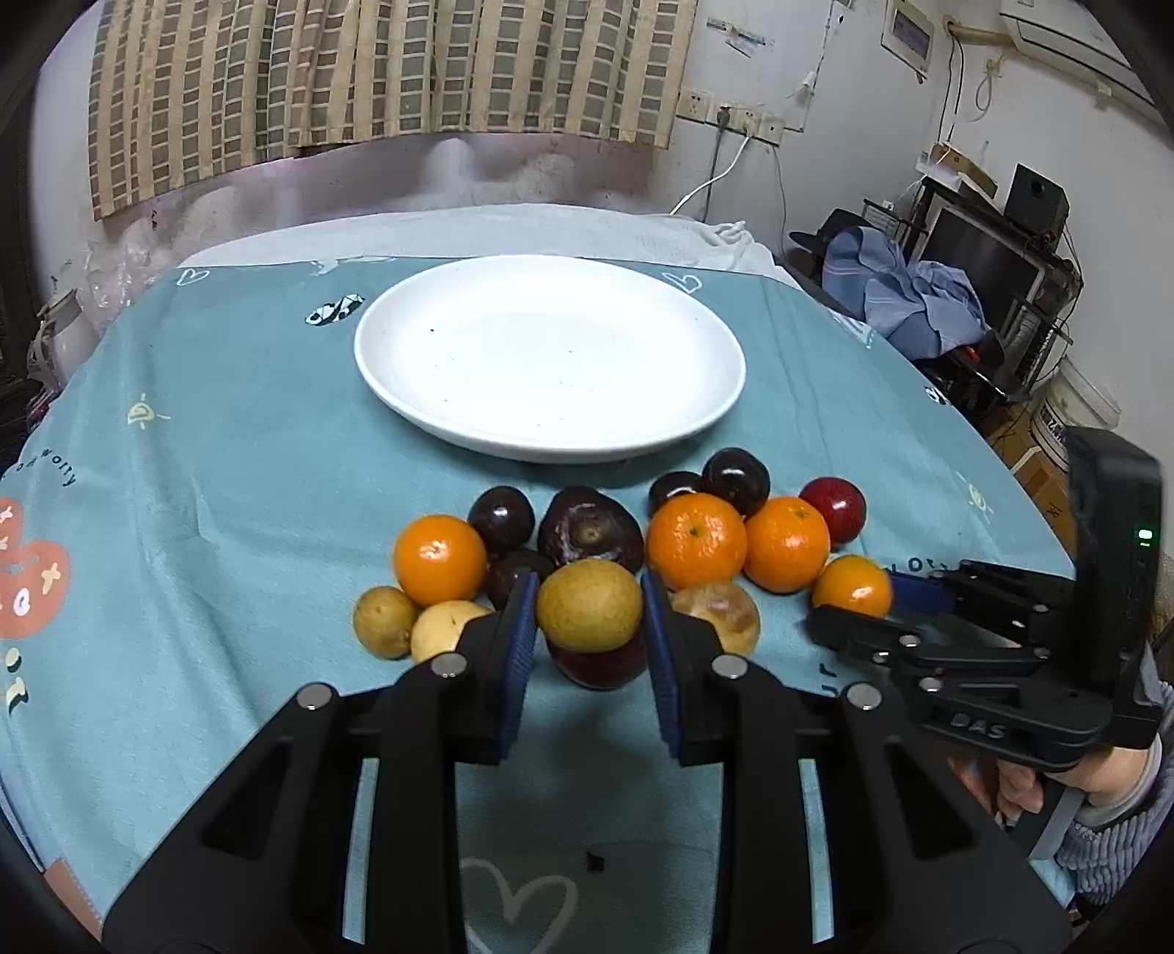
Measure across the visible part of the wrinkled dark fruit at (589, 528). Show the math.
Physical span: about 4.4 cm
Endpoints: (539, 525), (641, 532)
Span in the image = sqrt((641 - 539)^2 + (532 - 525)^2) = 102 px
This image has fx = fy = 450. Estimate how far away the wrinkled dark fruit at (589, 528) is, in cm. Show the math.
Distance = focal length * physical span / span in the image = 450 * 4.4 / 102 = 19.4 cm
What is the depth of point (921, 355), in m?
0.791
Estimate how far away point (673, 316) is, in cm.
34.6
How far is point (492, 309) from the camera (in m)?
0.341
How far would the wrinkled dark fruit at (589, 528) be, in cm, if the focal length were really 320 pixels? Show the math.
Distance = focal length * physical span / span in the image = 320 * 4.4 / 102 = 13.8 cm
